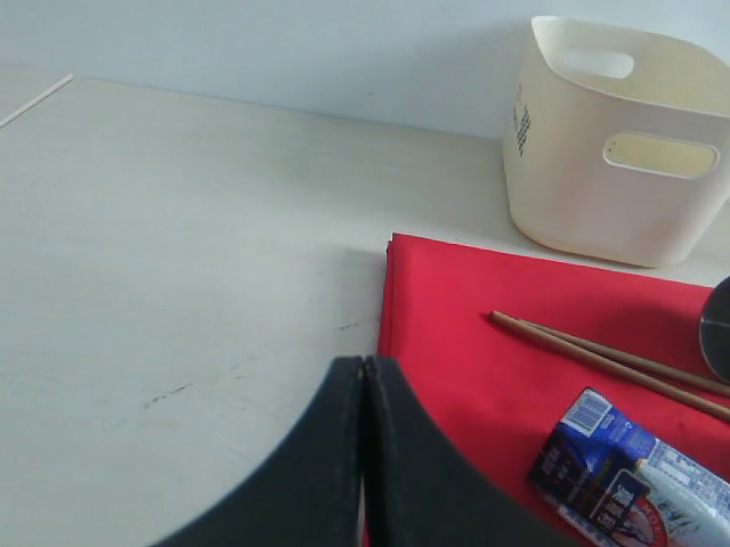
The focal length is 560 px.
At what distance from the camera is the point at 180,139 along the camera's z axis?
58.2 centimetres

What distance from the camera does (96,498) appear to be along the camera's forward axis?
271 mm

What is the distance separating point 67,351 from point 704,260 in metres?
0.517

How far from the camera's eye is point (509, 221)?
52.9 centimetres

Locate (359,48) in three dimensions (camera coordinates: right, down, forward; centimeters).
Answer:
(-0.3, -22.5, 63.5)

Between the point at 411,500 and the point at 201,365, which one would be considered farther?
the point at 201,365

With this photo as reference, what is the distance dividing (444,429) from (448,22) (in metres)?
0.458

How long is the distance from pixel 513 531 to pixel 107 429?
29.2 centimetres

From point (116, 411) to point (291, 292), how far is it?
141mm

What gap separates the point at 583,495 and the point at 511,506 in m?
0.232

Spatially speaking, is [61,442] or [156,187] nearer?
[61,442]

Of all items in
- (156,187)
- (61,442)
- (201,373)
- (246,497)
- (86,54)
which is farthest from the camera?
(86,54)

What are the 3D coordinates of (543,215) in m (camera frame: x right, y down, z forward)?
(0.155, -0.028, 0.483)

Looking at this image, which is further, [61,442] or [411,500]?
[61,442]

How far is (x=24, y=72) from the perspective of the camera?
668 millimetres

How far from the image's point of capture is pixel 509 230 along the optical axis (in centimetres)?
51.6

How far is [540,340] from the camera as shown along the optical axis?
0.380 meters

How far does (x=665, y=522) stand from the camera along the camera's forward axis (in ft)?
0.781

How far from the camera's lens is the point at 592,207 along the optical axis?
18.03 inches

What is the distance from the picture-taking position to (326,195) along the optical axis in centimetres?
52.7

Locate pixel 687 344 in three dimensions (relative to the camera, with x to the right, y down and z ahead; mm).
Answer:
(230, 68, 402)

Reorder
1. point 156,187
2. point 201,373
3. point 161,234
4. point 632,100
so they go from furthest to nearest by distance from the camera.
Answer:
1. point 156,187
2. point 161,234
3. point 632,100
4. point 201,373

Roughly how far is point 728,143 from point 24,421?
0.482 meters
